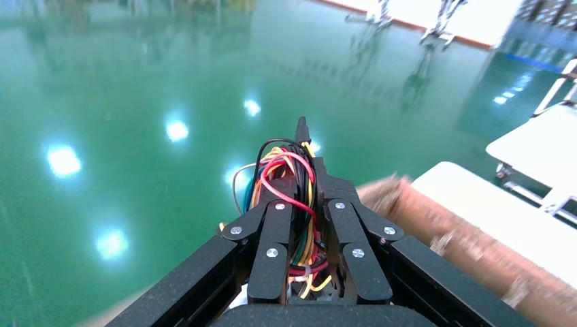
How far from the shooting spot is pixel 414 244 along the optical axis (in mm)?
101

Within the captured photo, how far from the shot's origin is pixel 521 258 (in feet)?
1.056

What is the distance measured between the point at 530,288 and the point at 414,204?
14.4 cm

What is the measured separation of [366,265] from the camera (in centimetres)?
9.0

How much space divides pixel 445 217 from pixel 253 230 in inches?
13.28

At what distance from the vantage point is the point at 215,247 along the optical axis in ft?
0.325

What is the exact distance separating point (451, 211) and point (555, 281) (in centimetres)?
11.6

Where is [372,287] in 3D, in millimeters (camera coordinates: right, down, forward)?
(23, 33, 82)

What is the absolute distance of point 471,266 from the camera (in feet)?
1.157

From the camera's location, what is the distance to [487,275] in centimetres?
34.1

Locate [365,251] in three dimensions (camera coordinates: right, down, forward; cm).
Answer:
(2.5, 2.7, 9.6)

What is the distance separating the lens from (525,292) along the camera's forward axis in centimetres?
30.8

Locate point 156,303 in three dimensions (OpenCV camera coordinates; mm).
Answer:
(-35, 35, 76)

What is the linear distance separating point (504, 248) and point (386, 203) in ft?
0.449

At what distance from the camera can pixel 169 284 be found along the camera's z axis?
0.272 ft

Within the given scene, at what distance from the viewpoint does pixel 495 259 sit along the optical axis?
13.09 inches
